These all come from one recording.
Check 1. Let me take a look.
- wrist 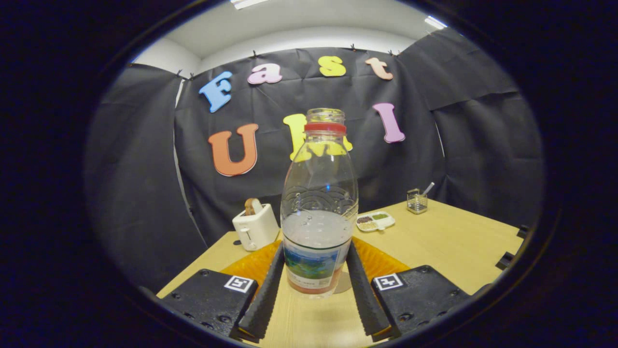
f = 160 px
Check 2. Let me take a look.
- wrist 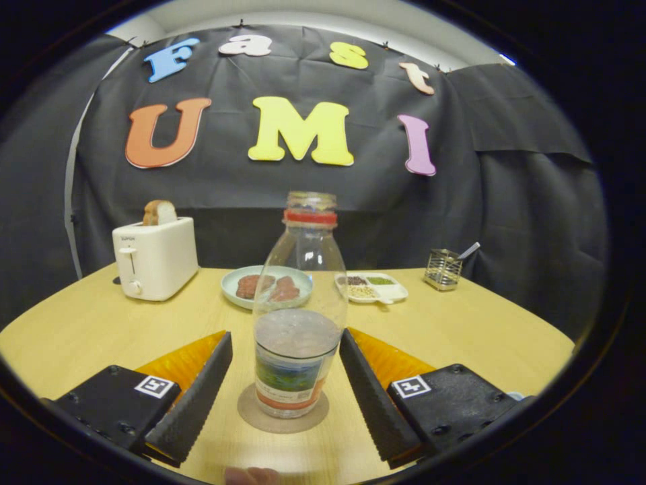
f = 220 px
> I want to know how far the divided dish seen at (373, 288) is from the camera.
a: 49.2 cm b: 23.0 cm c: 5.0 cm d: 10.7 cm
a
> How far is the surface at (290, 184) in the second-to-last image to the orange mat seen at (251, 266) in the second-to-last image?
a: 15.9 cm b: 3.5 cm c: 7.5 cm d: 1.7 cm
c
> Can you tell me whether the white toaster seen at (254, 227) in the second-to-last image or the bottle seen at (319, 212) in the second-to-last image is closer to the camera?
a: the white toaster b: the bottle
b
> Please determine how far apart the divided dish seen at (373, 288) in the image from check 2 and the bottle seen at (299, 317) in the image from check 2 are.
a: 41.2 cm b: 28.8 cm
a
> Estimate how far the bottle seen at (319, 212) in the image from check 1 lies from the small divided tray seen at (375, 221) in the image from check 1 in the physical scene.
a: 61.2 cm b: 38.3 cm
a
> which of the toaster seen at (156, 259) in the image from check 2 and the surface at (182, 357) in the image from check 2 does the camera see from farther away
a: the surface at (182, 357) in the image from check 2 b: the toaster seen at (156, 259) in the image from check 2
b
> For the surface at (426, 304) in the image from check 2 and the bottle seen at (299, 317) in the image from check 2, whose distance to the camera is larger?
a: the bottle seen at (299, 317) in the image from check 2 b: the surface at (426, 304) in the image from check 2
b
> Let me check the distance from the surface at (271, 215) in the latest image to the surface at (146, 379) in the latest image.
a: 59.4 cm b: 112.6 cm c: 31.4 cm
a
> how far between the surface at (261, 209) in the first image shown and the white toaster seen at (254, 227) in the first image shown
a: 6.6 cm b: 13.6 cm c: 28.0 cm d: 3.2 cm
b
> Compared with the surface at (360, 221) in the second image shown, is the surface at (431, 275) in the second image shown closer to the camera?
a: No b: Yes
b
